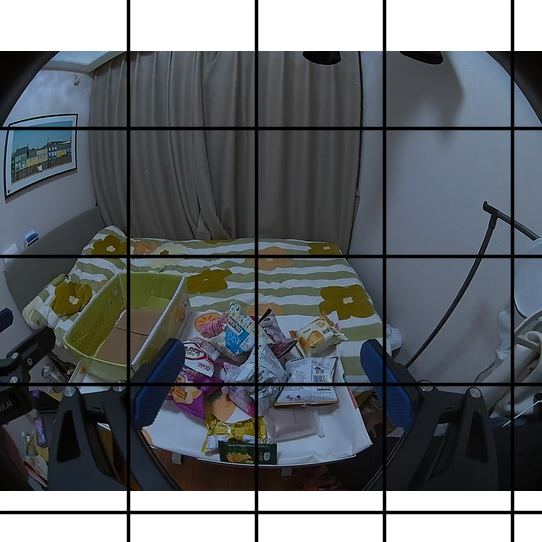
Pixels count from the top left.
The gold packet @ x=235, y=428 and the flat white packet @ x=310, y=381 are 17.8 centimeters apart.
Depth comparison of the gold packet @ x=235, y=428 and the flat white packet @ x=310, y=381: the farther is the flat white packet.
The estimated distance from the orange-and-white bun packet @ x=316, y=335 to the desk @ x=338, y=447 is 27.5 centimeters.
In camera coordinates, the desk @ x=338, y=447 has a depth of 29.6 centimeters.
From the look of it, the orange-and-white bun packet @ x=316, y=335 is 49.1 centimeters from the camera.
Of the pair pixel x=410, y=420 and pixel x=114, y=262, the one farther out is pixel x=114, y=262.
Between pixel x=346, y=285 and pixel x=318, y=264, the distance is 26.1 centimeters.
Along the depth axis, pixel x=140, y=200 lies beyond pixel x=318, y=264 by 22.0 centimeters.
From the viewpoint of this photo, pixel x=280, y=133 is 121.6 centimeters away.
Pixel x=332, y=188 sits 152.1 centimeters from the camera.
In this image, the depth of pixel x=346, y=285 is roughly 108.0 centimeters.
